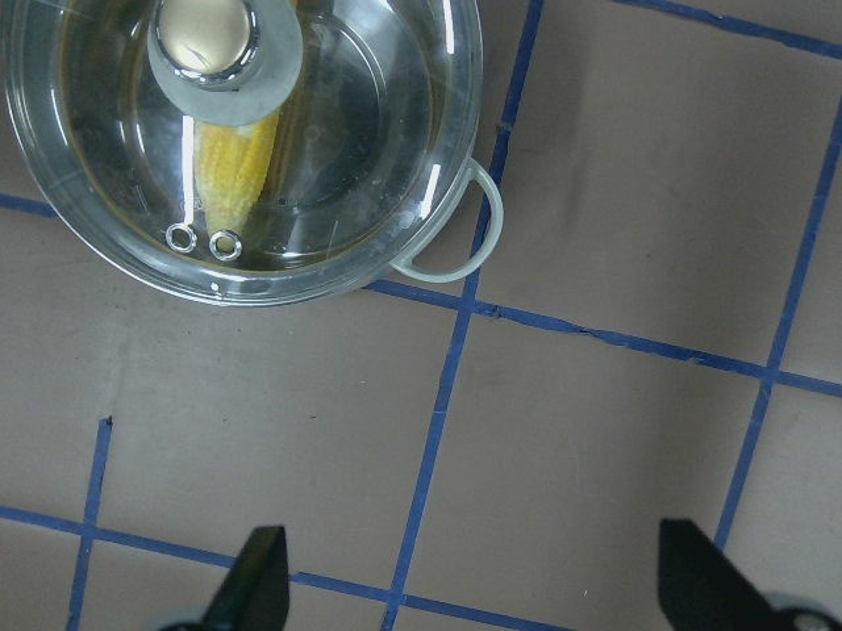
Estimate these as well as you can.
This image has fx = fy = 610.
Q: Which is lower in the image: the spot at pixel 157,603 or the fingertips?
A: The spot at pixel 157,603.
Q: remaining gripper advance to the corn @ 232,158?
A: 21.3 cm.
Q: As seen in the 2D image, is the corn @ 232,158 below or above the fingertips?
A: Above.
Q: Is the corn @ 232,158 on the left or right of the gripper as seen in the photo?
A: Left.
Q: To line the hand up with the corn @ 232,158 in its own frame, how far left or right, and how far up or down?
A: Left: 12.5 cm, up: 12.7 cm.
